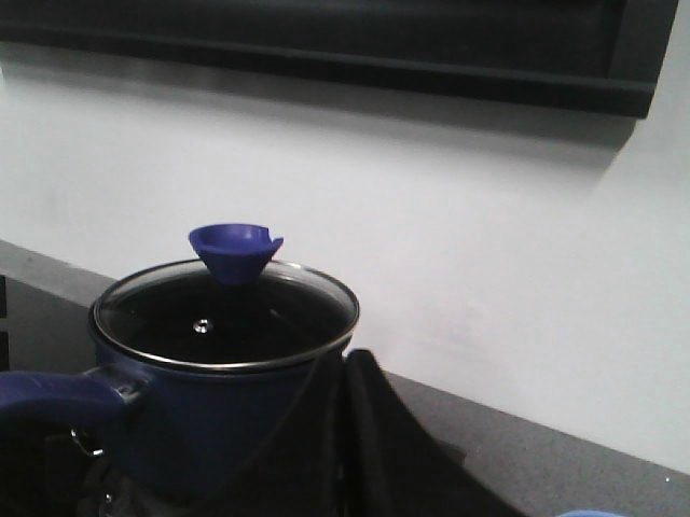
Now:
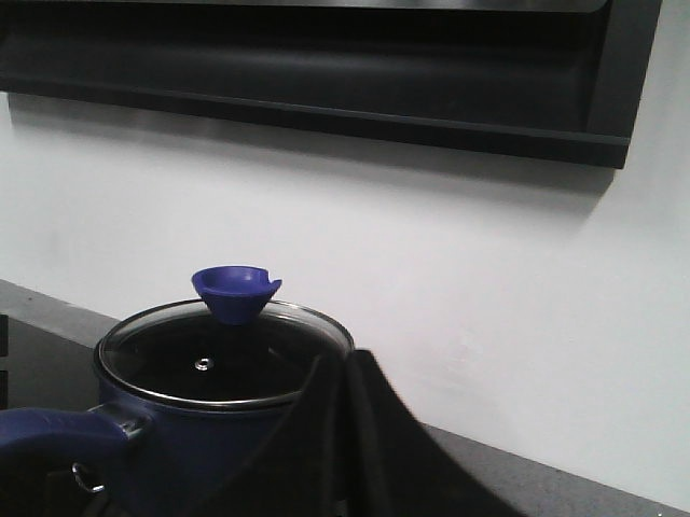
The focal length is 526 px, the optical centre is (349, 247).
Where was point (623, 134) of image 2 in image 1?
[649, 79]
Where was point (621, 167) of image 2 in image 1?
[644, 117]
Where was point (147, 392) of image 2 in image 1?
[144, 355]
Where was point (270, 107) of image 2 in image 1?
[270, 56]
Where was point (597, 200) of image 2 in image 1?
[616, 154]
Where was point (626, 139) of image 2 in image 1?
[652, 85]
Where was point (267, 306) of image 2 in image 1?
[268, 266]
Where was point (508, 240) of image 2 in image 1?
[520, 198]
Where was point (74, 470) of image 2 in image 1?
[73, 434]
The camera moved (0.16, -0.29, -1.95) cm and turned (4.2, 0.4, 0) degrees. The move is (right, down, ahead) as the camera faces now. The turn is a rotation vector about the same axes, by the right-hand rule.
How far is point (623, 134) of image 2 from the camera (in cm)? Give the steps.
Match in image 1: (649, 79)
Lens distortion: small
Without the rotation = (649, 79) rotated by (-4.2, -0.4, 0) degrees = (638, 121)
Shift in x = 638 − 623 = 15 px
Pixels from centre = 638 − 349 = 289 px
Depth = (focal length × move right − pixels from centre × move ahead) ÷ shift = (526 × 0.16 − 289 × (-1.95)) ÷ 15 = (84.16 − (-563.55)) ÷ 15 = 647.71 ÷ 15 = 43.2 cm
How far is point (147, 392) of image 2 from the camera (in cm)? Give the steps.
Match in image 1: (144, 355)
Lens distortion: small
Without the rotation = (144, 355) rotated by (-4.2, -0.4, 0) degrees = (136, 396)
Shift in x = 136 − 147 = -11 px
Pixels from centre = 136 − 349 = -213 px
Depth = (focal length × move right − pixels from centre × move ahead) ÷ shift = (526 × 0.16 − (-213) × (-1.95)) ÷ (-11) = (84.16 − 415.35) ÷ (-11) = -331.19 ÷ (-11) = 30.1 cm
